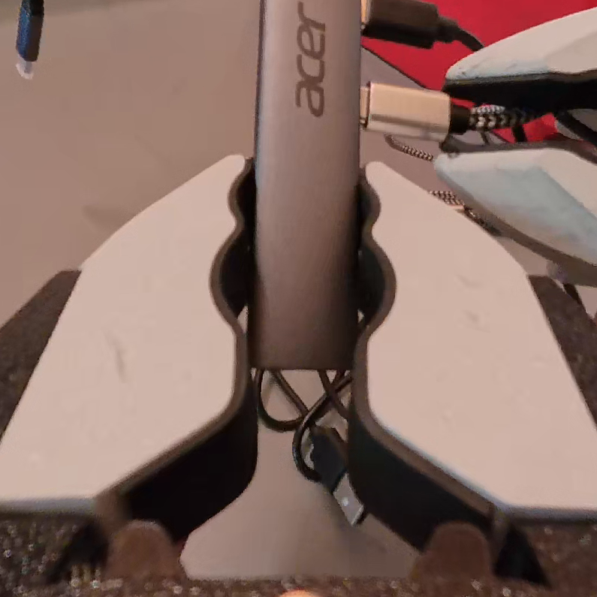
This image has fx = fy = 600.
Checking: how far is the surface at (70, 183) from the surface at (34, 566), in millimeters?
They're about 264 mm apart.
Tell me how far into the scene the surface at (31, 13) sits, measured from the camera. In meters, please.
Roughly 0.203 m from the viewpoint.
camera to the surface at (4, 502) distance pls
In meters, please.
The depth is 0.066 m.
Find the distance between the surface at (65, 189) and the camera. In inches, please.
Close to 11.5 in.
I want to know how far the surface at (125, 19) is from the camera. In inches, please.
I'd estimate 15.9 in.
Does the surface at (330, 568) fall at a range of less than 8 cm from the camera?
nope
